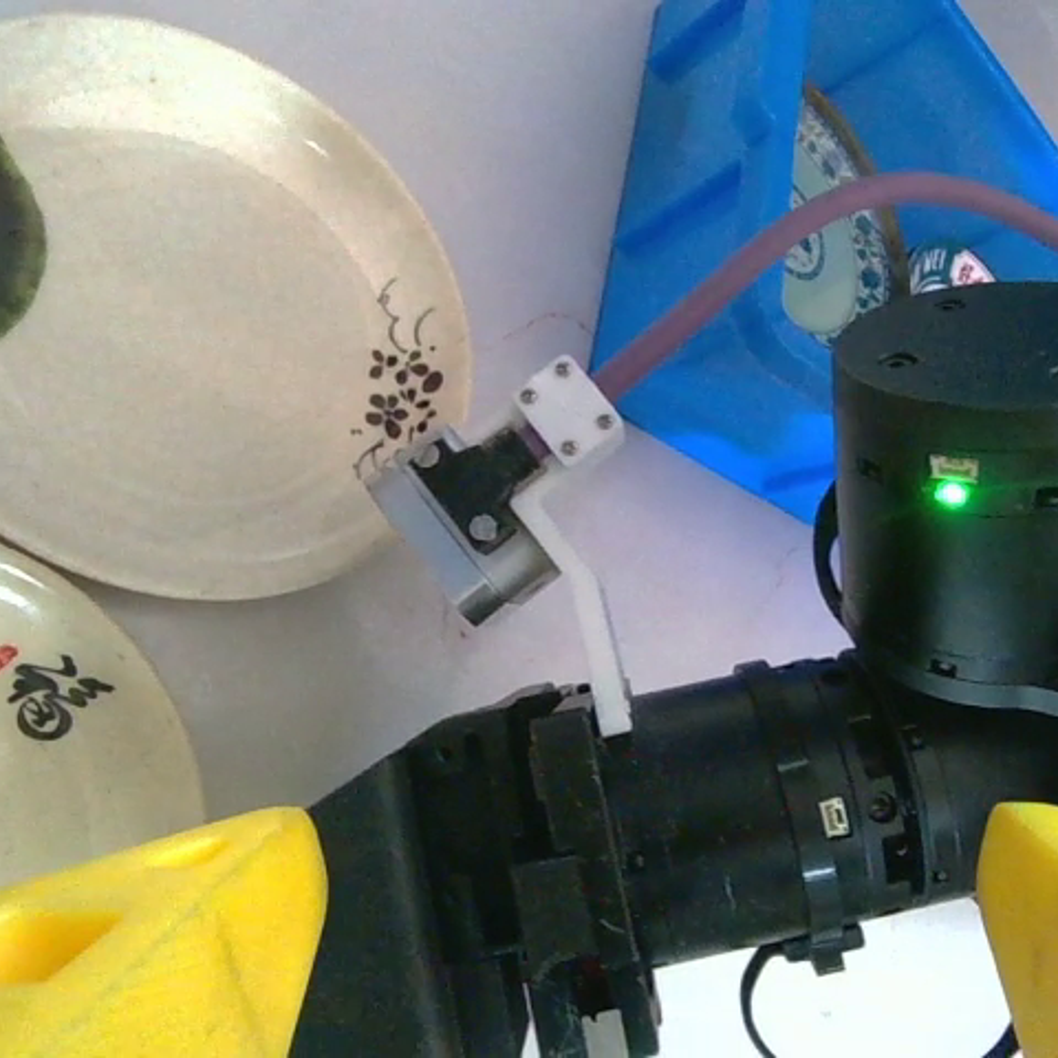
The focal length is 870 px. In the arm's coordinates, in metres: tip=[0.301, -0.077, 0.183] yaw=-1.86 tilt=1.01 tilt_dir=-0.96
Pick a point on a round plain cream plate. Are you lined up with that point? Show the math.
Round plain cream plate: at (65, 765)
Where the gripper would land, going straight down: (177, 811)
Error right in the picture ≈ -0.024 m
Error up in the picture ≈ 0.011 m
Picture right, in the arm's axes = (cos(yaw), sin(yaw)) = (cos(-1.86), sin(-1.86)) = (-0.285, -0.958)
Picture up, in the arm's axes = (-sin(yaw), cos(yaw)) = (0.958, -0.285)
Move = error right × picture right + error up × picture up = -0.024 × (-0.285, -0.958) + 0.011 × (0.958, -0.285) = (0.017, 0.020) m
New position = tip + move = (0.301, -0.077) + (0.017, 0.020) = (0.318, -0.057) m
Length of the move = √(0.017² + 0.020²) = 0.026 m
Lined up (within 0.02 m)? 0.026 ≥ 0.02, so no
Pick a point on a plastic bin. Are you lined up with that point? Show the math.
Plastic bin: at (907, 71)
Where the gripper would land, going straight down: (177, 811)
Error right in the picture ≈ 0.261 m
Error up in the picture ≈ 0.332 m
Picture right, in the arm's axes = (cos(yaw), sin(yaw)) = (cos(-1.86), sin(-1.86)) = (-0.285, -0.958)
Picture up, in the arm's axes = (-sin(yaw), cos(yaw)) = (0.958, -0.285)
Move = error right × picture right + error up × picture up = 0.261 × (-0.285, -0.958) + 0.332 × (0.958, -0.285) = (0.244, -0.345) m
New position = tip + move = (0.301, -0.077) + (0.244, -0.345) = (0.545, -0.422) m
Length of the move = √(0.244² + (-0.345)²) = 0.423 m
Lined up (within 0.02 m)? 0.423 ≥ 0.02, so no
